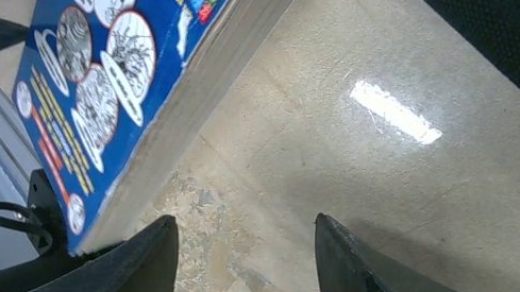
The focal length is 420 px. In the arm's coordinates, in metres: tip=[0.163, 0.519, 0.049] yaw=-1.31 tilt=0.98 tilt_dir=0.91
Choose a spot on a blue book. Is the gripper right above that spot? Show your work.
Blue book: pixel (149, 7)
Where the gripper would land: (299, 208)
Offset right in the image: about -0.053 m
Offset up in the image: about 0.081 m
Image right, in the arm's axes = (cos(yaw), sin(yaw)) = (cos(-1.31), sin(-1.31)) = (0.258, -0.966)
Image up, in the arm's axes = (-sin(yaw), cos(yaw)) = (0.966, 0.258)
Move = offset right * image right + offset up * image up = -0.053 * (0.258, -0.966) + 0.081 * (0.966, 0.258) = (0.065, 0.072) m
Target = tip + move = (0.163, 0.519) + (0.065, 0.072) = (0.228, 0.591) m
Distance to move = sqrt(0.065^2 + 0.072^2) = 0.097 m
Lined up (within 0.02 m)? 0.097 >= 0.02, so no
